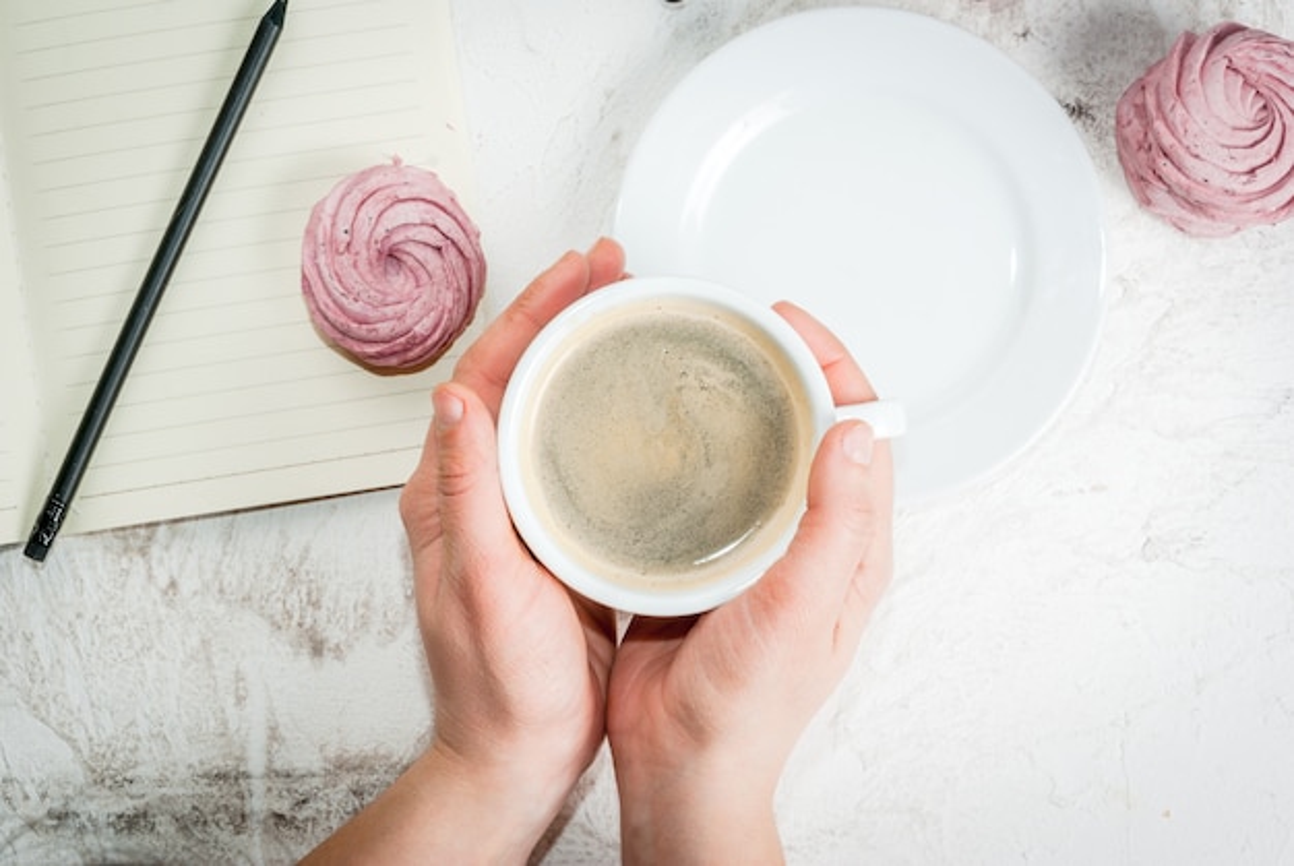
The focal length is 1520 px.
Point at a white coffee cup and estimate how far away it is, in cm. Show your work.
Pixel: (664, 443)
Edges: (528, 542), (805, 344)
Size in pixels = √((805 − 528)² + (542 − 344)²) = 340 px
True size ≈ 9.3 cm
Distance = focal length × true size / size in pixels = 1520 × 9.3 / 340 = 41.6 cm
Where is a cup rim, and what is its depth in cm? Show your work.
Pixel: (515, 435)
Edges: (590, 596), (705, 282)
Size in pixels = √((705 − 590)² + (596 − 282)²) = 334 px
True size ≈ 8.8 cm
Distance = focal length × true size / size in pixels = 1520 × 8.8 / 334 = 40.0 cm
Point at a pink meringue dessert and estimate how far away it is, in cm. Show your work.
Pixel: (391, 267)
Edges: (385, 166), (399, 370)
Size in pixels = √((399 − 385)² + (370 − 166)²) = 204 px
True size ≈ 6.2 cm
Distance = focal length × true size / size in pixels = 1520 × 6.2 / 204 = 46.2 cm
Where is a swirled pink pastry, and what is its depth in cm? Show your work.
Pixel: (1214, 131)
Edges: (1193, 234), (1235, 23)
Size in pixels = √((1235 − 1193)² + (234 − 23)²) = 215 px
True size ≈ 6.3 cm
Distance = focal length × true size / size in pixels = 1520 × 6.3 / 215 = 44.5 cm
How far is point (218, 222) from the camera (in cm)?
48.1
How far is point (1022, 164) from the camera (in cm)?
44.7
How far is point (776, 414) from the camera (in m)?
0.410
